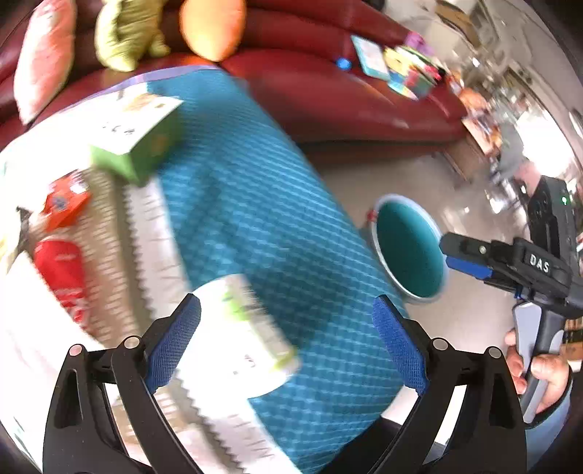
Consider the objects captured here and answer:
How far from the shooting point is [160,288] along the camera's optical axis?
0.18 meters

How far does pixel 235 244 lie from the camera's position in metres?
0.22

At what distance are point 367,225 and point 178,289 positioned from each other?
0.32 metres

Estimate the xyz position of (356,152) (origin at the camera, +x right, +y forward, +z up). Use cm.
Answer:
(28.0, 82.3, 33.4)

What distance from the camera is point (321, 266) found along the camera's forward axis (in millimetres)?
234

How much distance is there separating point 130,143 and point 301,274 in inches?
8.60

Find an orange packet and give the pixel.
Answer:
(63,206)

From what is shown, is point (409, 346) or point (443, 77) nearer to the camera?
point (409, 346)

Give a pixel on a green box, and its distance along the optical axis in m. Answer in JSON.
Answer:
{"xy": [138, 138], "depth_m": 0.171}

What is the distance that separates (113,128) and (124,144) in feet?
0.13

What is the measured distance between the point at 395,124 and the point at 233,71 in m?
0.65

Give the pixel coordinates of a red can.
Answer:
[62,270]

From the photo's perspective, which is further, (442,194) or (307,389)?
(442,194)

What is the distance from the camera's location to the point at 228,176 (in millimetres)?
253

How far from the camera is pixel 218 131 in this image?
0.931ft

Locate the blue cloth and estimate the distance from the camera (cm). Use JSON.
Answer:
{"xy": [262, 204], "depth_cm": 24.9}

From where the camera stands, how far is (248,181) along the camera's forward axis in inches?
10.17

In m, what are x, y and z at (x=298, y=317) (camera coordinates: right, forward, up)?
(0.012, 0.202, -0.076)

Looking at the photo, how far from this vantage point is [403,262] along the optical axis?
518 millimetres

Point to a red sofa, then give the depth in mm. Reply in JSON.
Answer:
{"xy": [327, 91], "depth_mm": 603}

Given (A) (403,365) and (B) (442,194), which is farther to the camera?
(B) (442,194)

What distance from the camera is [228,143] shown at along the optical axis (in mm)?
278
